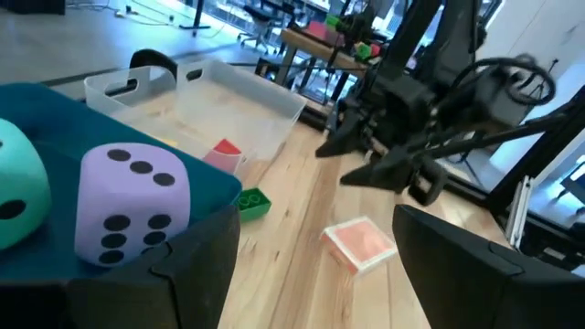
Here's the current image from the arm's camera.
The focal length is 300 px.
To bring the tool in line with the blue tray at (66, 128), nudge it left.
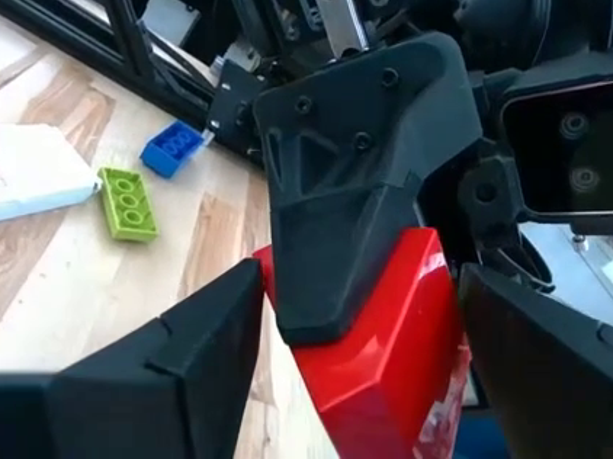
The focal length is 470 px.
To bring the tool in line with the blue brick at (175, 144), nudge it left.
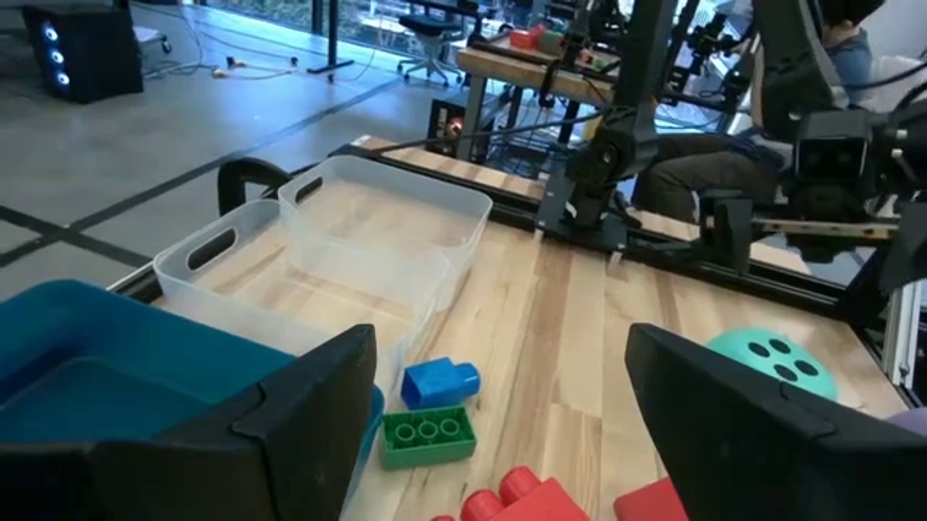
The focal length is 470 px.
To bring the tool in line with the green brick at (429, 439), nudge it left.
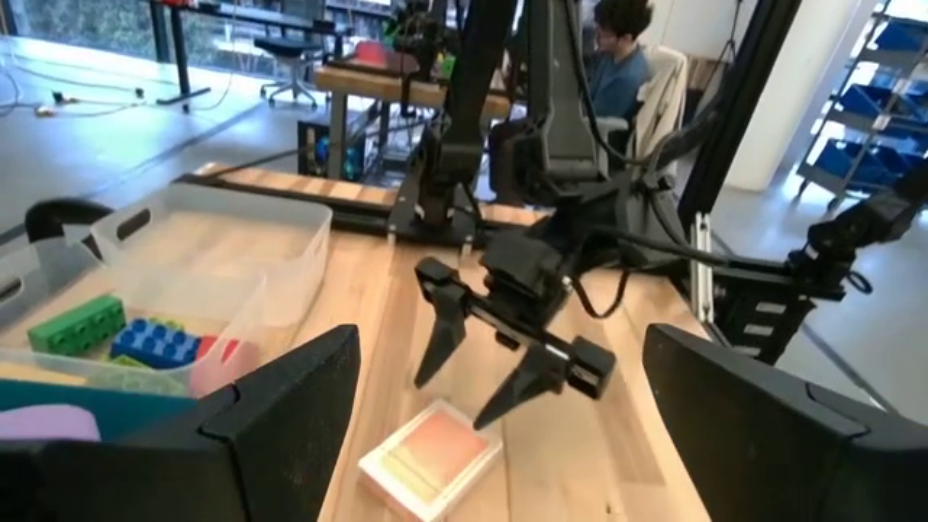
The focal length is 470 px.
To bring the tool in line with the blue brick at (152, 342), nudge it left.
